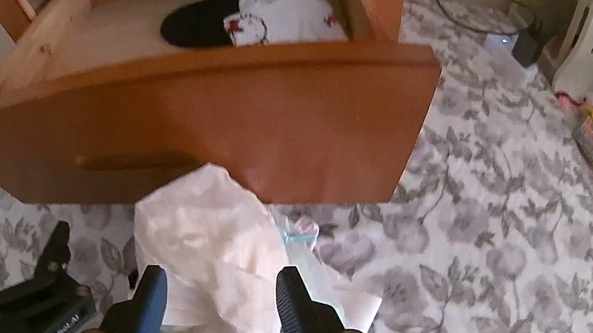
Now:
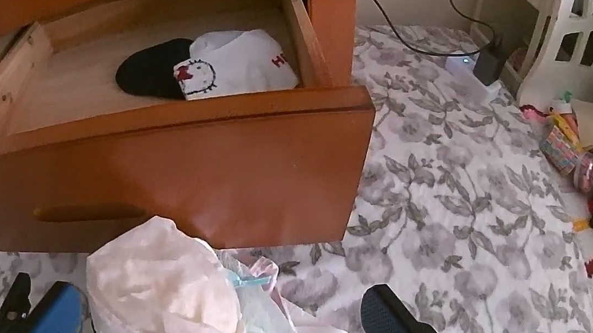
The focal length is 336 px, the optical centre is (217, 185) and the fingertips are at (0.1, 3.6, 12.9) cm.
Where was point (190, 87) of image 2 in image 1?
[242, 40]
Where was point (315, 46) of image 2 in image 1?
[370, 4]
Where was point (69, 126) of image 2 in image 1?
[119, 68]
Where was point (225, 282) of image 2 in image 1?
[277, 234]
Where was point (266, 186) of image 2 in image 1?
[323, 138]
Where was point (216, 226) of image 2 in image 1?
[265, 180]
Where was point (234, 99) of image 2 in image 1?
[297, 46]
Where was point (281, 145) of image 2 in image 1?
[345, 94]
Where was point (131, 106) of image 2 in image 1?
[184, 51]
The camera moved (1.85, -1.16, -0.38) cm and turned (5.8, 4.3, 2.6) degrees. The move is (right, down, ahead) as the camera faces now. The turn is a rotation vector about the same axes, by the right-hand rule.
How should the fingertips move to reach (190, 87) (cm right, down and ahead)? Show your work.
In image 1: (242, 40)
Lens distortion: small
Corrected for the turn = (242, 40) rotated by (-5.8, -4.3, -2.6) degrees = (211, 79)
Disparity in x = 211 - 190 = 21 px
Pixels from centre = 211 - 217 = -6 px
Depth = (focal length × move right - pixels from centre × move ahead) / disparity = (336 × 1.85 - (-6) × (-0.38)) / 21 = (621.6 - 2.28) / 21 = 619.32 / 21 = 29.5 cm
Right of the camera ≈ -2.4 cm
Down from the camera ≈ -8.9 cm
From the fingertips = (right, down, depth) - fingertips = (-2.4, -8.9, 29.5) - (0.1, 3.6, 12.9) = (-2.5, -12.5, 16.6) cm
If I closed now, would that point be between the fingertips? no
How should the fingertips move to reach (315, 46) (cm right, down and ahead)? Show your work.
In image 1: (370, 4)
Lens distortion: too large to triangulate
Depth ≈ 23.1 cm
Right of the camera ≈ 7.4 cm
Down from the camera ≈ -10.6 cm
From the fingertips = (right, down, depth) - fingertips = (7.4, -10.6, 23.1) - (0.1, 3.6, 12.9) = (7.3, -14.2, 10.2) cm
If I closed now, would that point be between the fingertips? no
